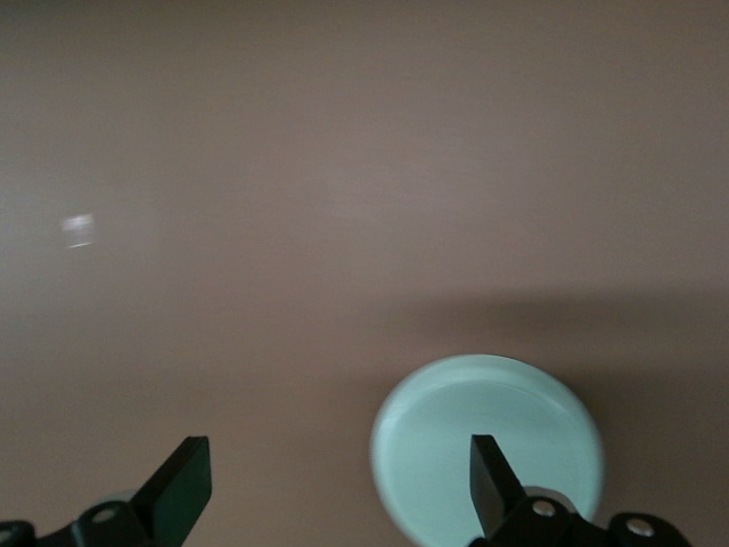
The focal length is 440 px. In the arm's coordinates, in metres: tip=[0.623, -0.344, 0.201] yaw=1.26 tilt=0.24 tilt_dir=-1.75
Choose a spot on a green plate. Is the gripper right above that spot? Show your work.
Green plate: pixel (464, 396)
Where the gripper would land: (415, 322)
Offset right in the image ≈ 0.041 m
Offset up in the image ≈ -0.054 m
Image right, in the arm's axes = (cos(yaw), sin(yaw)) = (cos(1.26), sin(1.26)) = (0.306, 0.952)
Image up, in the arm's axes = (-sin(yaw), cos(yaw)) = (-0.952, 0.306)
Move = offset right × image right + offset up × image up = 0.041 × (0.306, 0.952) + (-0.054) × (-0.952, 0.306) = (0.064, 0.023) m
New position = tip + move = (0.623, -0.344) + (0.064, 0.023) = (0.687, -0.321) m
Distance to move = √(0.064² + 0.023²) = 0.068 m
Lined up (within 0.02 m)? 0.068 ≥ 0.02, so no
